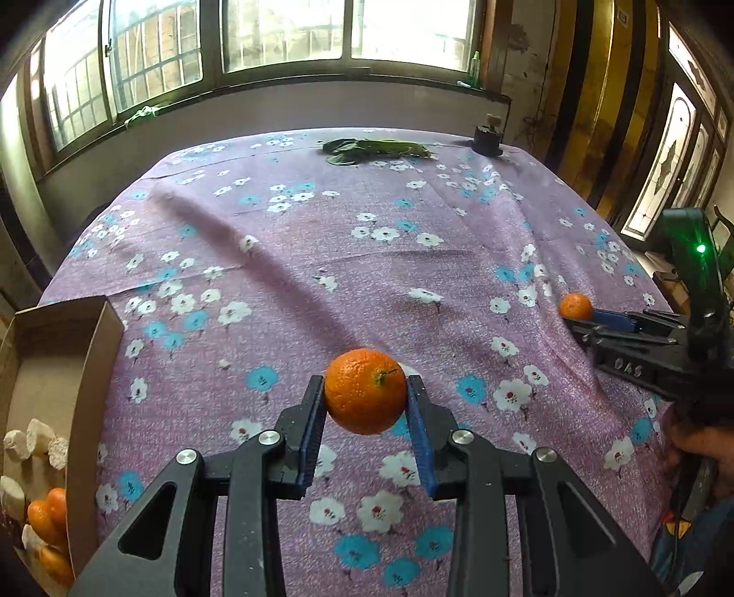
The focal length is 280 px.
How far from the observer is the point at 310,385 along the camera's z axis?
10.9 cm

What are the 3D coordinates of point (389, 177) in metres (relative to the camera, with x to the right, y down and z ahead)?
(0.033, -0.187, 0.365)

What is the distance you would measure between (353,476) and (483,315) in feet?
0.50

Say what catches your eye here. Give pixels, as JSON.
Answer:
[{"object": "tablecloth", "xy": [285, 256]}, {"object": "window", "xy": [285, 32]}, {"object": "cardboard box", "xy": [98, 331]}]

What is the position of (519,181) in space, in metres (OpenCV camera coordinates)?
(0.275, -0.231, 0.413)

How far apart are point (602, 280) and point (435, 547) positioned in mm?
333

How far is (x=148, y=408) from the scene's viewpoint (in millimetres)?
145

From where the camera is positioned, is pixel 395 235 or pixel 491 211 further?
pixel 491 211

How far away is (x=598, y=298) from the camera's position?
22.5cm

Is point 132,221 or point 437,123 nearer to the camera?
point 132,221

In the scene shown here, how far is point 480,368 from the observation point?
179mm

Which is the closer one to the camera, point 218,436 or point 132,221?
point 218,436

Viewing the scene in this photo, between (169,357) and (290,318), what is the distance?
0.332ft

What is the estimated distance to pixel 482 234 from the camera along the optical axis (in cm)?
28.3

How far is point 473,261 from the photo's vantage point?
9.93 inches

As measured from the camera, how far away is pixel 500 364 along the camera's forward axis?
172 millimetres

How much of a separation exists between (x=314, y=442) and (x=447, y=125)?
1.37 m

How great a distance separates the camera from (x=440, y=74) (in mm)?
923
